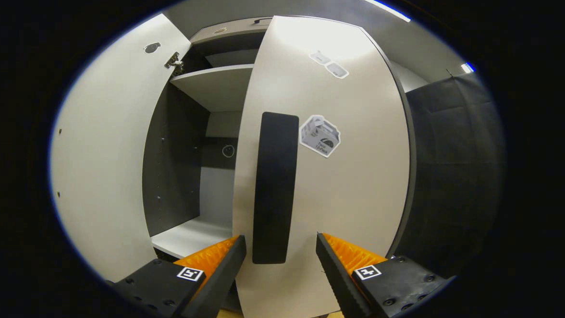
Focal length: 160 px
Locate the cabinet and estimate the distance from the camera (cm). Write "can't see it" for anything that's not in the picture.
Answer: column 219, row 87, 34.7 cm
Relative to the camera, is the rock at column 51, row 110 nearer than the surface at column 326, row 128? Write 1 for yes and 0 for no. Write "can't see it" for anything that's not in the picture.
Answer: can't see it
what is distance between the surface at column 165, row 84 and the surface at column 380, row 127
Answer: 45.6 cm
